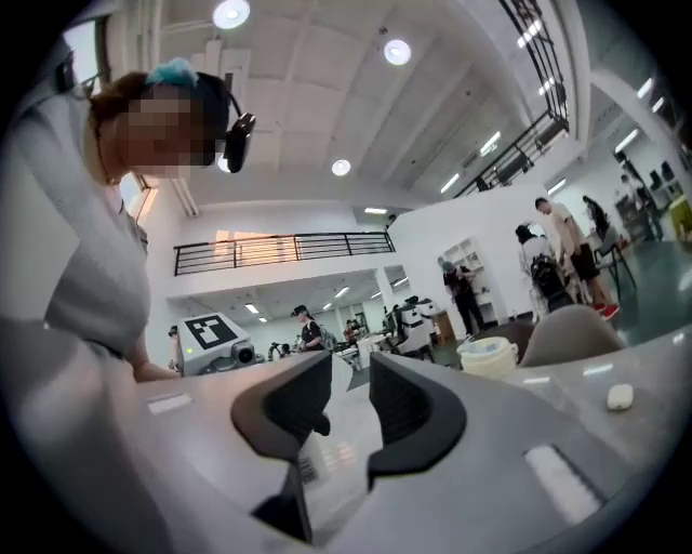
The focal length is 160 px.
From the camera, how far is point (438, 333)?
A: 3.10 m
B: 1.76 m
A: 3.10 m
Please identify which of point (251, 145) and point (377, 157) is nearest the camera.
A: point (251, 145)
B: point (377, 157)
A: point (251, 145)
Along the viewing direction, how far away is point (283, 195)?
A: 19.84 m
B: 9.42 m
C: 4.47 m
C: 4.47 m
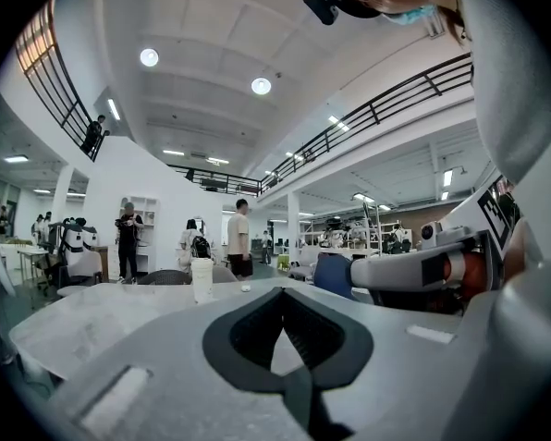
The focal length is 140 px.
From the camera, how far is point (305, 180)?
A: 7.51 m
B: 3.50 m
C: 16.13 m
B: 3.50 m
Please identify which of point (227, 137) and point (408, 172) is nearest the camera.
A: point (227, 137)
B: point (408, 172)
B: point (408, 172)
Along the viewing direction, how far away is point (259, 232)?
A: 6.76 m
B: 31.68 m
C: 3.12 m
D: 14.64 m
A: 6.76 m
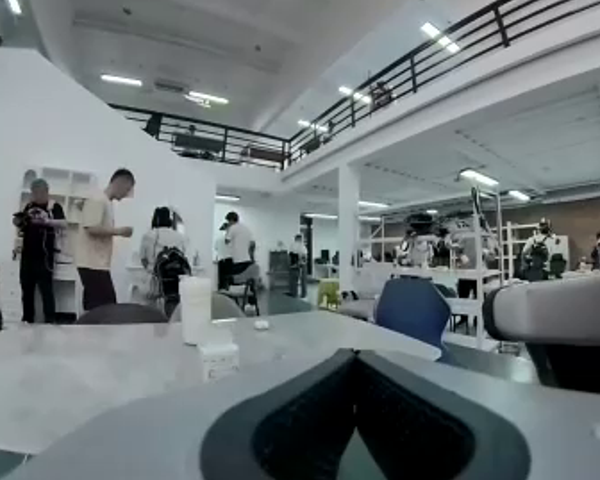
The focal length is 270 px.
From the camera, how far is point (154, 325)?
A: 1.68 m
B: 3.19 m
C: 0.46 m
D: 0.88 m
D: 0.88 m
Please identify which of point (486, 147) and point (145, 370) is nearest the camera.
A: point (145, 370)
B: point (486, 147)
A: point (145, 370)
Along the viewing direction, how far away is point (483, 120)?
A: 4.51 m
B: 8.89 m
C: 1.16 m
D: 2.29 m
D: 2.29 m
